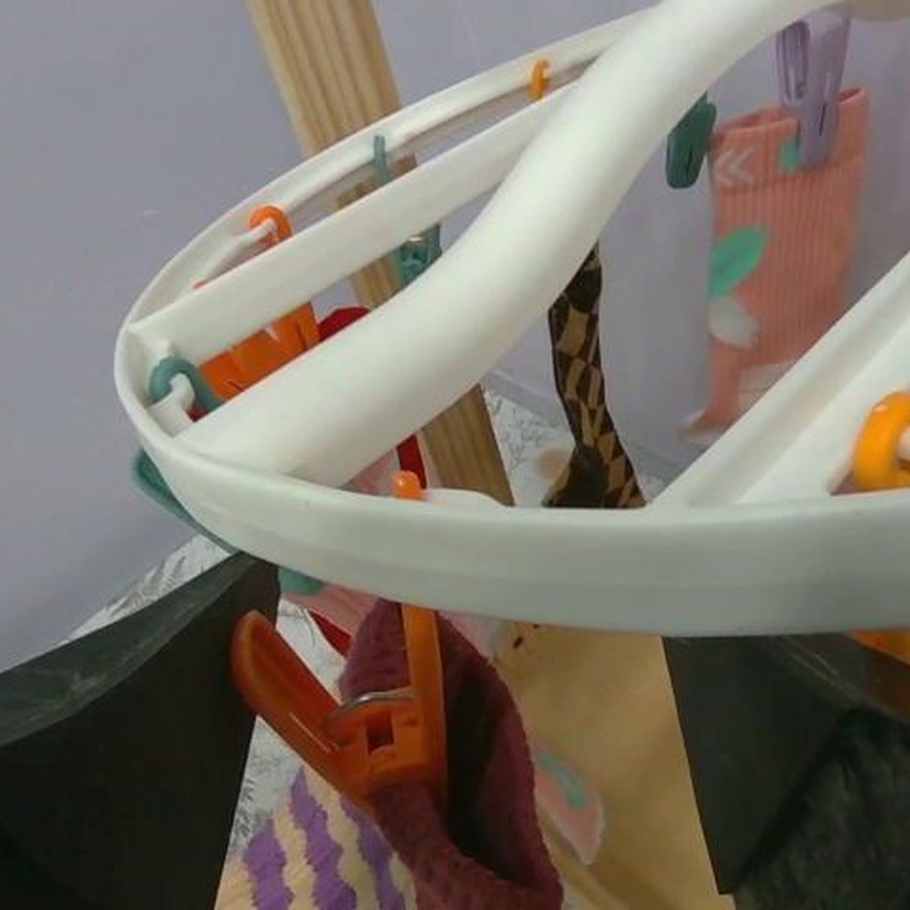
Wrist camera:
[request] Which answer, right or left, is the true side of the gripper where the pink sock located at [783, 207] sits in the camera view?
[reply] Right.
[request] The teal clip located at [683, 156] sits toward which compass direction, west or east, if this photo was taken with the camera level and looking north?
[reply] East.
